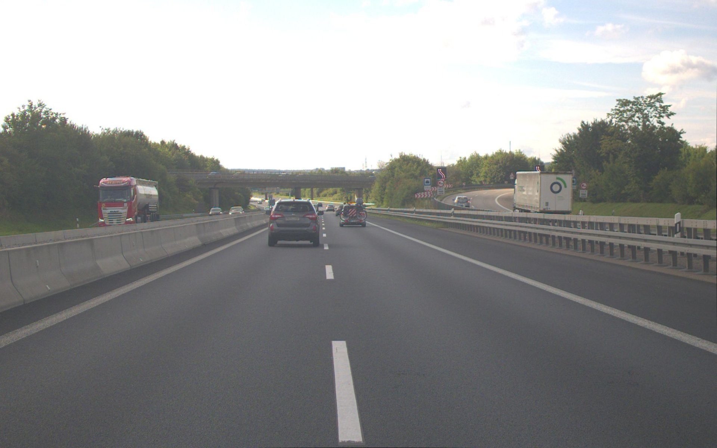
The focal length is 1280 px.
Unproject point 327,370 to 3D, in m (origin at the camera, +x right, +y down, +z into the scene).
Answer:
(-0.26, 1.37, 11.61)

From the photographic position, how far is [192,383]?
1074 centimetres

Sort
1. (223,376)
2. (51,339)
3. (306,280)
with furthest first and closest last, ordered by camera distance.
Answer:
(306,280) → (51,339) → (223,376)

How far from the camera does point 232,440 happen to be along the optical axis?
8164mm

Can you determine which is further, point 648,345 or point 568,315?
point 568,315

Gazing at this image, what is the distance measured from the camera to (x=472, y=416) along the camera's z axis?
9137mm

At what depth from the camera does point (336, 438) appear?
8.34 metres

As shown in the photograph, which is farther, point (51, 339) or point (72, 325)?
point (72, 325)

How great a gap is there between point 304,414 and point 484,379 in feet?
7.83

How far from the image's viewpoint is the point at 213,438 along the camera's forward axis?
330 inches

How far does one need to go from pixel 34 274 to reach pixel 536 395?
11.3m

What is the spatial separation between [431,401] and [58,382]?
3234 mm

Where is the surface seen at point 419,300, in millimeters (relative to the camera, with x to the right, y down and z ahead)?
(995, 1251, 19959)

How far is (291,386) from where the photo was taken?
1073 centimetres

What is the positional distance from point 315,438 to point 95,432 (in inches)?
58.1

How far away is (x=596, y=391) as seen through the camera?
409 inches

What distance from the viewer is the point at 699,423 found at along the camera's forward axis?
8.91 m

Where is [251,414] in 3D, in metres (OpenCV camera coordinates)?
(-0.75, 1.40, 9.22)

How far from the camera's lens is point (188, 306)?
18.5 metres

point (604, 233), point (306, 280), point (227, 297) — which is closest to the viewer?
point (227, 297)

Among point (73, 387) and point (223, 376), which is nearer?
point (73, 387)

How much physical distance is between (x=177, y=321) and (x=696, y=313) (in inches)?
285

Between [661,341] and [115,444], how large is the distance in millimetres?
7933
